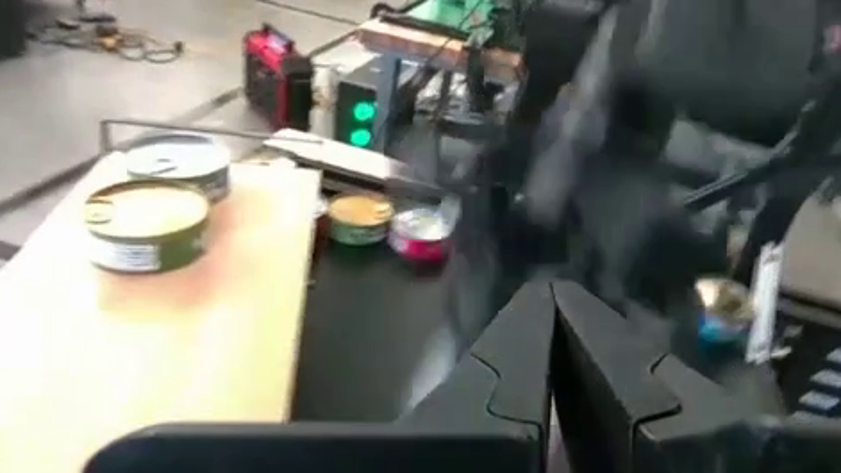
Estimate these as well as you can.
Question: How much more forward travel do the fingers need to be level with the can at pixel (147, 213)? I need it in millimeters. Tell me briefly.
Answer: 314 mm along the approach axis.

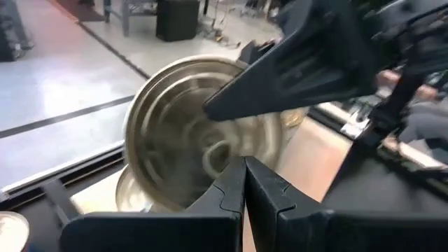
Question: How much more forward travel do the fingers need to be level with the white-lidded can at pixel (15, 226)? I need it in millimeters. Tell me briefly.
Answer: 129 mm along the approach axis.

